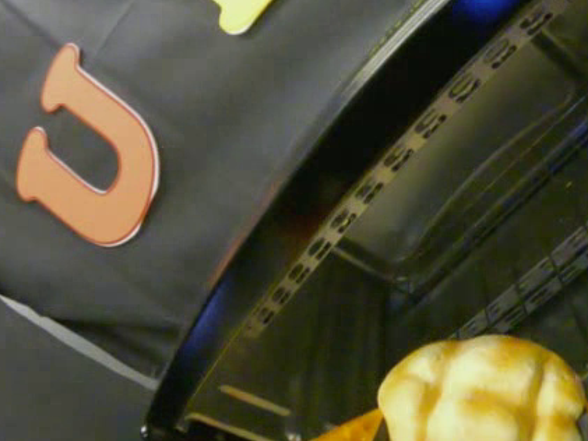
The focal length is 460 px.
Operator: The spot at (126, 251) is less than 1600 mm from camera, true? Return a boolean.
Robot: True
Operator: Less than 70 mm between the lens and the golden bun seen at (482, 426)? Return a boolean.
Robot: False
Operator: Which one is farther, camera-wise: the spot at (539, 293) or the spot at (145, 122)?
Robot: The spot at (145, 122).
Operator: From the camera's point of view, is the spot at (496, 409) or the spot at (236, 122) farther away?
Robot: The spot at (236, 122).
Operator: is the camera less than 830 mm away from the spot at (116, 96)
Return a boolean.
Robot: True
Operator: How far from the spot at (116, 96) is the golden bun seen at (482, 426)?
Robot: 678 mm.
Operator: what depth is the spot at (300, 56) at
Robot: 532 mm.
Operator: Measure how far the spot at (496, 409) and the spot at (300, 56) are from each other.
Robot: 521 mm.
